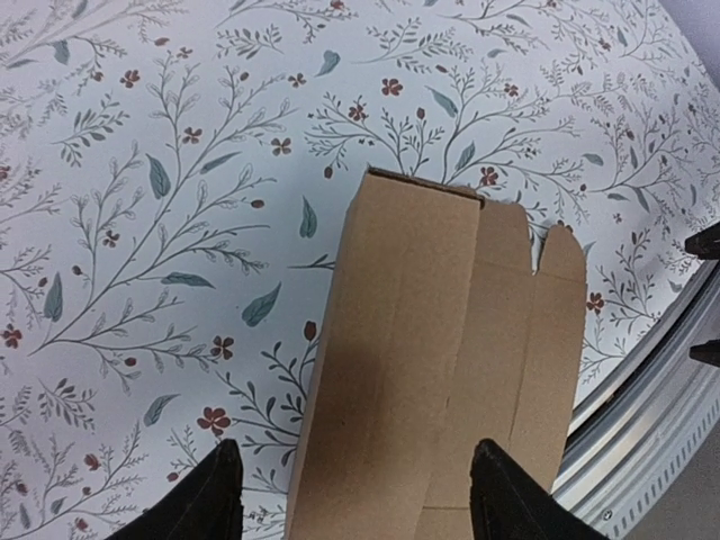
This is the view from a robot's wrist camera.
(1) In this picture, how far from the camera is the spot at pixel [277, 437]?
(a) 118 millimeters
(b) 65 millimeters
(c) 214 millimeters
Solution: c
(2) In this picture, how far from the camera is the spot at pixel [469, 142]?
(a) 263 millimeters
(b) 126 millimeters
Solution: a
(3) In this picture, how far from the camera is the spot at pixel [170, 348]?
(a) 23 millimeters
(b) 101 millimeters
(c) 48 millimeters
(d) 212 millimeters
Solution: d
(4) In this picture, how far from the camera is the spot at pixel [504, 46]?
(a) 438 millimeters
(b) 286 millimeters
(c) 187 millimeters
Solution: b
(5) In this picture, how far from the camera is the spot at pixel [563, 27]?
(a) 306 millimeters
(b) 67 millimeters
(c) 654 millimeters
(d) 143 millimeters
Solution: a
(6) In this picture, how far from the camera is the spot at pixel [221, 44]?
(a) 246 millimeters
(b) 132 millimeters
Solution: a
